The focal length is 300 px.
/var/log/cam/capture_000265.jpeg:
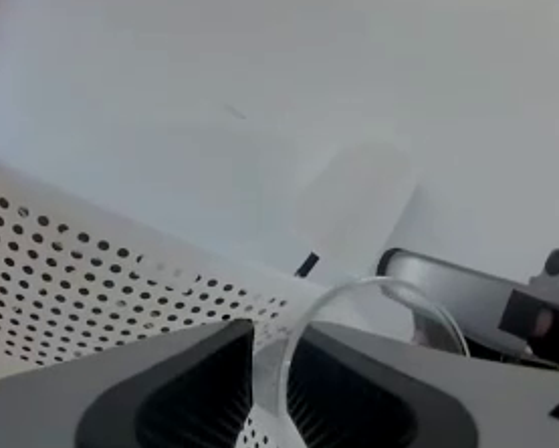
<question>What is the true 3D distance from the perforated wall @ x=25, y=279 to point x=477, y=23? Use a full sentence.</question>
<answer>The straight-line distance between the perforated wall @ x=25, y=279 and point x=477, y=23 is 74.4 centimetres.</answer>
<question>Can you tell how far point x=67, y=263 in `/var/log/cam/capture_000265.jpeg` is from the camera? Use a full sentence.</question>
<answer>Measured from the camera, point x=67, y=263 in `/var/log/cam/capture_000265.jpeg` is 20.9 centimetres away.</answer>
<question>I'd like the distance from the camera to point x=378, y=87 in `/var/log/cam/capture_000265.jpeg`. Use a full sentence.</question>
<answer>Point x=378, y=87 in `/var/log/cam/capture_000265.jpeg` has a depth from the camera of 49.4 centimetres.</answer>
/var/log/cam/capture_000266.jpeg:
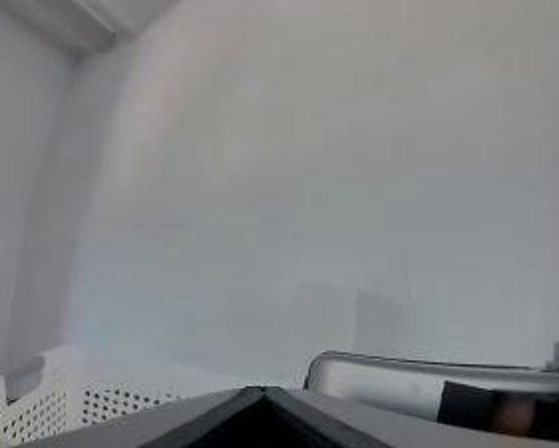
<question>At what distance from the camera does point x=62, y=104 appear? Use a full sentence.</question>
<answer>The z-distance from the camera to point x=62, y=104 is 131.7 centimetres.</answer>
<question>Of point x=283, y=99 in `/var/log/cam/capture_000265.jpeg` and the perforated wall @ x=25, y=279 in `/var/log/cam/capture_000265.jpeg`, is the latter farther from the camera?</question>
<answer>no</answer>
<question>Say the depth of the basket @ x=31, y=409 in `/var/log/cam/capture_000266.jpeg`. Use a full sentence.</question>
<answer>From the lens, the basket @ x=31, y=409 in `/var/log/cam/capture_000266.jpeg` is about 26.4 centimetres away.</answer>
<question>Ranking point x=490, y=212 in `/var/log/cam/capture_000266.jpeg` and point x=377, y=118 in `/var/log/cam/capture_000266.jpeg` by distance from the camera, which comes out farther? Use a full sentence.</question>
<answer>Ranking point x=490, y=212 in `/var/log/cam/capture_000266.jpeg` and point x=377, y=118 in `/var/log/cam/capture_000266.jpeg` by depth, the farther comes out as point x=377, y=118 in `/var/log/cam/capture_000266.jpeg`.</answer>
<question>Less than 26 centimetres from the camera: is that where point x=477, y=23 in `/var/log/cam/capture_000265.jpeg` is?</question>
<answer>no</answer>
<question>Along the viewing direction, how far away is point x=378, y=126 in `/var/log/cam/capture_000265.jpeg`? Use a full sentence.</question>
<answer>The camera depth at point x=378, y=126 in `/var/log/cam/capture_000265.jpeg` is 51.5 centimetres.</answer>
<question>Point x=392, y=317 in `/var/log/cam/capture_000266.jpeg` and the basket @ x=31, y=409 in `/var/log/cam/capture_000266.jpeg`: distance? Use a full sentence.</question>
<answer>Point x=392, y=317 in `/var/log/cam/capture_000266.jpeg` and the basket @ x=31, y=409 in `/var/log/cam/capture_000266.jpeg` are 67.3 centimetres apart.</answer>
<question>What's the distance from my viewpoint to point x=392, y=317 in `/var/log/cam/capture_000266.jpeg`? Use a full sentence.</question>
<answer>The distance between the lens and point x=392, y=317 in `/var/log/cam/capture_000266.jpeg` is 63.5 centimetres.</answer>
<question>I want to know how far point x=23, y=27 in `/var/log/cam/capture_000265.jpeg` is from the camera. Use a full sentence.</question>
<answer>Point x=23, y=27 in `/var/log/cam/capture_000265.jpeg` appears at a camera distance of 51.1 centimetres.</answer>
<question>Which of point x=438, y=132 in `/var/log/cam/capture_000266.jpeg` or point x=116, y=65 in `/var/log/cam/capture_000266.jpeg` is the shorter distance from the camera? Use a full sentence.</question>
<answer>When point x=438, y=132 in `/var/log/cam/capture_000266.jpeg` and point x=116, y=65 in `/var/log/cam/capture_000266.jpeg` are compared by distance to the camera, the closer is point x=438, y=132 in `/var/log/cam/capture_000266.jpeg`.</answer>
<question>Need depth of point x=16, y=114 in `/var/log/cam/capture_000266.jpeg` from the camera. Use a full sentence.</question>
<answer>Point x=16, y=114 in `/var/log/cam/capture_000266.jpeg` sits 111.3 centimetres from the camera.</answer>
